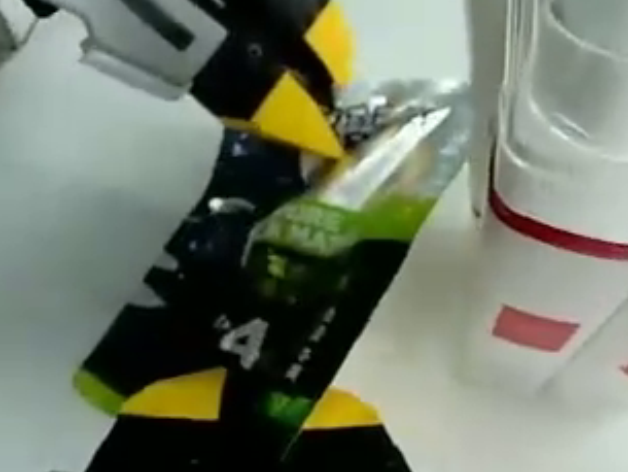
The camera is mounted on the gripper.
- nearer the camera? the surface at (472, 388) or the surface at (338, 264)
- That's the surface at (472, 388).
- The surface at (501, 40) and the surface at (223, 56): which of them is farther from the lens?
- The more distant is the surface at (223, 56).
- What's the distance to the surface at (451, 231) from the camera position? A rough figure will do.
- Roughly 14 cm from the viewpoint.
